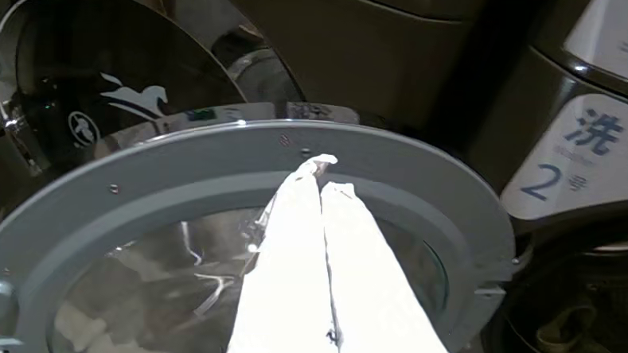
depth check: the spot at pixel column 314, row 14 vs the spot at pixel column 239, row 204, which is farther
the spot at pixel column 314, row 14
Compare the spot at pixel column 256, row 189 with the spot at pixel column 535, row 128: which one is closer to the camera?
the spot at pixel column 256, row 189
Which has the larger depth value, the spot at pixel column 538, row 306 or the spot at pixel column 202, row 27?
the spot at pixel column 538, row 306
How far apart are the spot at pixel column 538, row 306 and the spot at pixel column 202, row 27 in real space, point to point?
about 599 millimeters
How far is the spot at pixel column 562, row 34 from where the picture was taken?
about 437 millimeters
